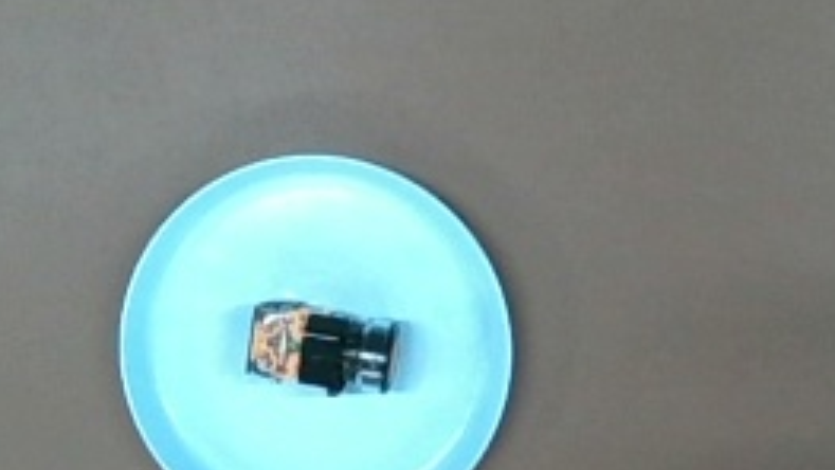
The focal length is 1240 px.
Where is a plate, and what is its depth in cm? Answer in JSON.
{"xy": [331, 230], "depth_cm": 59.1}
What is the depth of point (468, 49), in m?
0.58
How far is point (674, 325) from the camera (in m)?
0.60
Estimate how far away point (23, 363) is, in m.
0.60
